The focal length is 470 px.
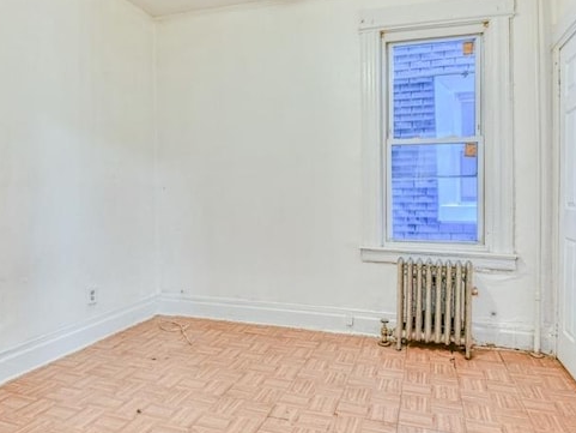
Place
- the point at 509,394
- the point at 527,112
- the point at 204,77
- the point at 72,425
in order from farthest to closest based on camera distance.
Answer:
the point at 204,77, the point at 527,112, the point at 509,394, the point at 72,425

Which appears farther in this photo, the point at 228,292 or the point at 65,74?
the point at 228,292

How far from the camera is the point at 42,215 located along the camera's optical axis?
116 inches

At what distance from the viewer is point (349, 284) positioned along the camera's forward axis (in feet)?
12.2

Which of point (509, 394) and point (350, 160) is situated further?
point (350, 160)

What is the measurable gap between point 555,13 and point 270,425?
3078mm

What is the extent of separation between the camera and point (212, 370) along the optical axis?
2939 mm

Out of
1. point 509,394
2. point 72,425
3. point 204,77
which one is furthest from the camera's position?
point 204,77

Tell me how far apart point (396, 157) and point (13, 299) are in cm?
280

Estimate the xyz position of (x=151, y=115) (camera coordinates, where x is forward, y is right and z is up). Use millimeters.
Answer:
(4078, -1203, 885)

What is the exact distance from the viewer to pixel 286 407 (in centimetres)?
246

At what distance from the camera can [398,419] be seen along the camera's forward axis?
236cm

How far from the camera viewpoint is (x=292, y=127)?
3789 mm

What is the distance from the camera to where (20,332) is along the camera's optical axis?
2.79m

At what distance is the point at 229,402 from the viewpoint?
2500 millimetres

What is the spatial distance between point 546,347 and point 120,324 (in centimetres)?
308

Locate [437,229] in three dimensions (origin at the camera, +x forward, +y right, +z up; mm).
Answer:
(3599, 1110, -98)

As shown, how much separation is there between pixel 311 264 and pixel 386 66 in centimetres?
163

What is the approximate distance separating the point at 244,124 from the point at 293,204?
2.59 feet

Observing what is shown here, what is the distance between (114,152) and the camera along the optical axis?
3.62m

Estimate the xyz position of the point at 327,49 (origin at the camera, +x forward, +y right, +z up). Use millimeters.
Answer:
(3680, 303, 1292)

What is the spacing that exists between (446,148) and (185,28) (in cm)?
240

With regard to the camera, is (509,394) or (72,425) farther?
(509,394)
